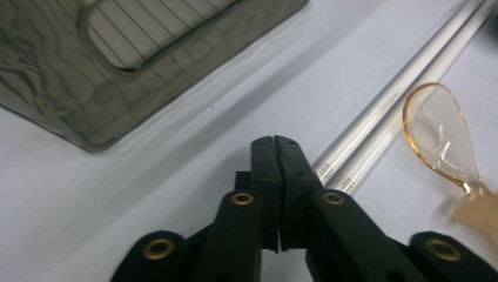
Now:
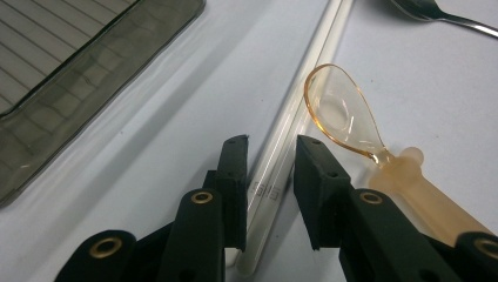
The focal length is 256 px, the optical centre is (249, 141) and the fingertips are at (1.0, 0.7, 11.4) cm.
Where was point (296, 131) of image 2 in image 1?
[382, 136]
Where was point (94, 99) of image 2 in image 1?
[193, 70]
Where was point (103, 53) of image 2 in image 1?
[209, 31]
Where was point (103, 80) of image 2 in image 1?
[205, 55]
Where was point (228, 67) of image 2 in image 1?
[322, 65]
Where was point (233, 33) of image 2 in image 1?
[332, 33]
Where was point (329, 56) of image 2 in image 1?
[437, 75]
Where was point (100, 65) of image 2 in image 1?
[204, 40]
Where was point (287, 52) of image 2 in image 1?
[385, 61]
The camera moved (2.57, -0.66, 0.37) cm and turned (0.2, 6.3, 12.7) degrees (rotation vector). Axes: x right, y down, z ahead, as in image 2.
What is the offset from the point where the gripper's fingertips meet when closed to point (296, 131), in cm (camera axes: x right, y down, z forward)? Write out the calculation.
Match in image 1: (382, 136)
Lens distortion: small
Without the rotation = (382, 136) rotated by (-0.2, -6.3, -12.7) degrees = (344, 112)
Disparity in x = 344 − 296 = 48 px
Pixels from centre = 344 − 249 = 95 px
Depth = (focal length × move right − pixels from centre × move ahead) ÷ disparity = (256 × 2.57 − 95 × 0.37) ÷ 48 = (657.92 − 35.15) ÷ 48 = 622.77 ÷ 48 = 13.0 cm
Right of the camera = (x − centre x) × depth ÷ focal length = (296 − 249) × 13.0 ÷ 256 = 2.4 cm
Down from the camera = (y − centre y) × depth ÷ focal length = (131 − 141) × 13.0 ÷ 256 = -0.5 cm
From the fingertips = (right, down, depth) − fingertips = (2.4, -0.5, 13.0) − (1.0, 0.7, 11.4) = (1.4, -1.2, 1.6) cm
If I closed now, would that point be between the fingertips? no
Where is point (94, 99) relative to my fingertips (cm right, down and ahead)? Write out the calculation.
Match in image 1: (193, 70)
Lens distortion: small
Without the rotation = (193, 70) rotated by (-0.2, -6.3, -12.7) degrees = (148, 86)
Disparity in x = 148 − 94 = 54 px
Pixels from centre = 148 − 249 = -101 px
Depth = (focal length × move right − pixels from centre × move ahead) ÷ disparity = (256 × 2.57 − (-101) × 0.37) ÷ 54 = (657.92 − (-37.37)) ÷ 54 = 695.29 ÷ 54 = 12.9 cm
Right of the camera = (x − centre x) × depth ÷ focal length = (94 − 249) × 12.9 ÷ 256 = -7.8 cm
Down from the camera = (y − centre y) × depth ÷ focal length = (99 − 141) × 12.9 ÷ 256 = -2.1 cm
From the fingertips = (right, down, depth) − fingertips = (-7.8, -2.1, 12.9) − (1.0, 0.7, 11.4) = (-8.8, -2.8, 1.5) cm
If I closed now, would that point be between the fingertips? no
